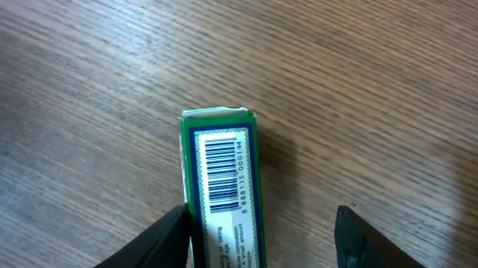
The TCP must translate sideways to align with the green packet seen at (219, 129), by 0.013 m to the left.
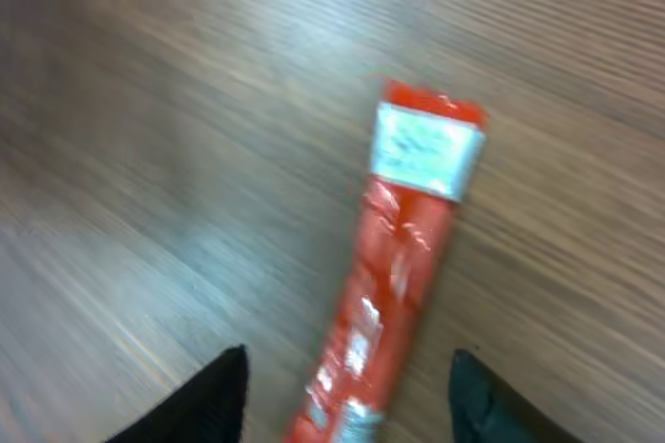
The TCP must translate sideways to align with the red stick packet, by 0.029 m to the right.
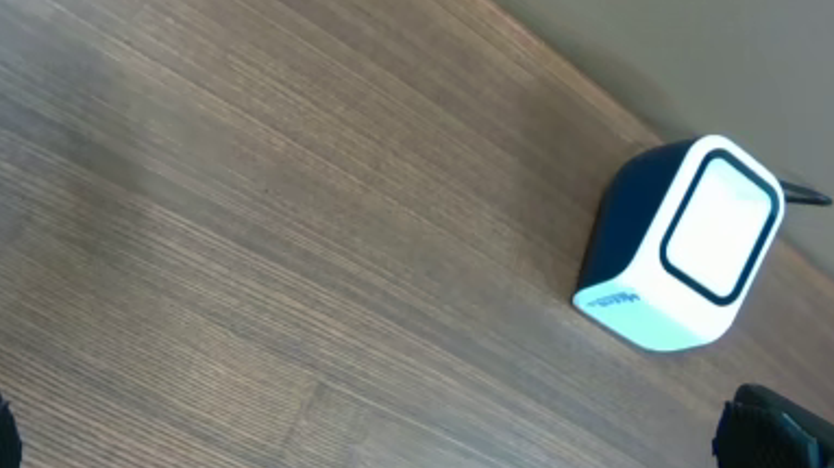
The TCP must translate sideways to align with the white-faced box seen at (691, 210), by 0.194 m to the right.
